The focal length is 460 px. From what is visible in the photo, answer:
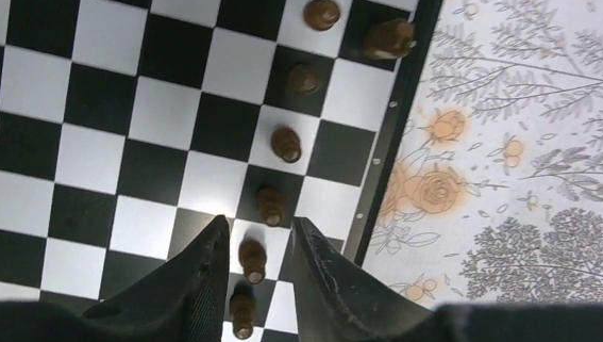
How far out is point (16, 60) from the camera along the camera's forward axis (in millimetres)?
210

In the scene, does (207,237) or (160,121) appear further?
(160,121)

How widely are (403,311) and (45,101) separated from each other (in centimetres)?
20.9

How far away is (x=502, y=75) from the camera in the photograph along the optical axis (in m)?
0.269

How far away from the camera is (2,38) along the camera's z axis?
0.207 meters

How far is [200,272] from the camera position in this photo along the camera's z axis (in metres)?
0.095

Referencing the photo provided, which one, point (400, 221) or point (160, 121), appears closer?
point (160, 121)

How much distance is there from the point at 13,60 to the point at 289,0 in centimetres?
13.7

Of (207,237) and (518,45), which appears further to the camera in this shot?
(518,45)

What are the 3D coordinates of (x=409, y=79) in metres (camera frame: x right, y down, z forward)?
(0.056, -0.048, 0.244)

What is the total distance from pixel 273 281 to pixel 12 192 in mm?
148

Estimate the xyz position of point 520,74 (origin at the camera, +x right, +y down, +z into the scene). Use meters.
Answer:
(0.124, -0.055, 0.271)

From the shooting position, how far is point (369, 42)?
0.742ft

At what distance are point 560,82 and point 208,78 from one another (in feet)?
0.661

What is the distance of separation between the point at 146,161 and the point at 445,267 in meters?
0.192

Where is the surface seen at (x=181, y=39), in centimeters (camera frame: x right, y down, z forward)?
(-5.9, -6.4, 22.1)

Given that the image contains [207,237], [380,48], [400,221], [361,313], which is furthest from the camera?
[400,221]

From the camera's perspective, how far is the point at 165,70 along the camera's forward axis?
0.223 meters

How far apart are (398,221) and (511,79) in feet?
0.338

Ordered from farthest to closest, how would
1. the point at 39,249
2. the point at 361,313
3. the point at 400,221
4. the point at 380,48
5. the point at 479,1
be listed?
1. the point at 400,221
2. the point at 479,1
3. the point at 39,249
4. the point at 380,48
5. the point at 361,313

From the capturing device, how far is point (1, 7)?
0.669 feet

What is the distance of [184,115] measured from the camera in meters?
0.230

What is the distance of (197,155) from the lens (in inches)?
9.29
